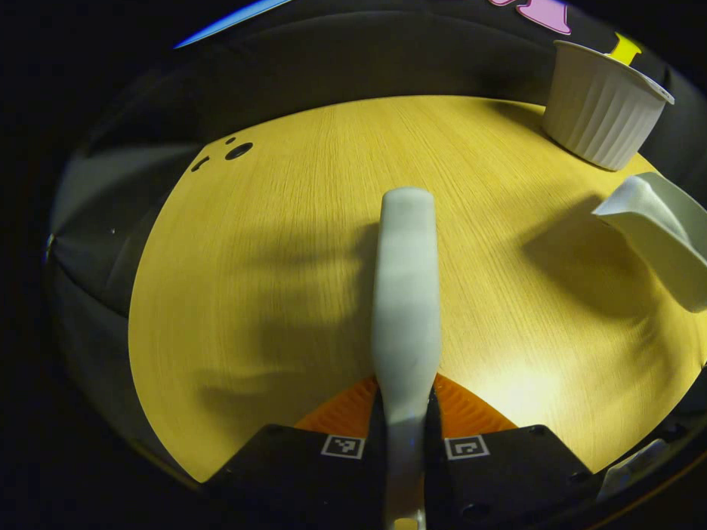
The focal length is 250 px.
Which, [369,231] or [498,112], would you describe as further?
[498,112]

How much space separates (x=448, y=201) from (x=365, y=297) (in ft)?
0.398

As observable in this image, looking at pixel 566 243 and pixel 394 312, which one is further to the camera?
pixel 566 243

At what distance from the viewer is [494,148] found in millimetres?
231

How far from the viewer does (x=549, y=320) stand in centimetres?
12.5

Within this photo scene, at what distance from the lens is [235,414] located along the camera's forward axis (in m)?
0.136

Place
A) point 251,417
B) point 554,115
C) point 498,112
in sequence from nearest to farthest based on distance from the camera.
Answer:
1. point 251,417
2. point 554,115
3. point 498,112

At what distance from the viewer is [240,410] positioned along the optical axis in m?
0.138

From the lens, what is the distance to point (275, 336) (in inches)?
6.40

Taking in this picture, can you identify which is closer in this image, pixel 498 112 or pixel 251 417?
pixel 251 417

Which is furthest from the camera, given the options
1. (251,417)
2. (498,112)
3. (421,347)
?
(498,112)

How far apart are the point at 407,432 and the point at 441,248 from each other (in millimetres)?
143

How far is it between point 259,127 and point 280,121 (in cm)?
4.3

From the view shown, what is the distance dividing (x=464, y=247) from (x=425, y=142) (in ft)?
0.573

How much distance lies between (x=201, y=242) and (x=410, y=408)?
260 millimetres

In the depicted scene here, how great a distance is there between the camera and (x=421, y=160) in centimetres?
23.1

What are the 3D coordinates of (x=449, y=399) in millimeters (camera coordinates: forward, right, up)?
(95, 43, -76)

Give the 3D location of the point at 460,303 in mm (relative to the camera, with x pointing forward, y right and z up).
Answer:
(148, 71, -30)

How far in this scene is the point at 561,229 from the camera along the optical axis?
0.159 meters

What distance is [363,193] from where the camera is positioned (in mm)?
217

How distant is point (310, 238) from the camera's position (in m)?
0.200

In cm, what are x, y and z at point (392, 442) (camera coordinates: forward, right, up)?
(8.3, 1.2, -9.3)

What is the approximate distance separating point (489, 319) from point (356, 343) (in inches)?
3.55
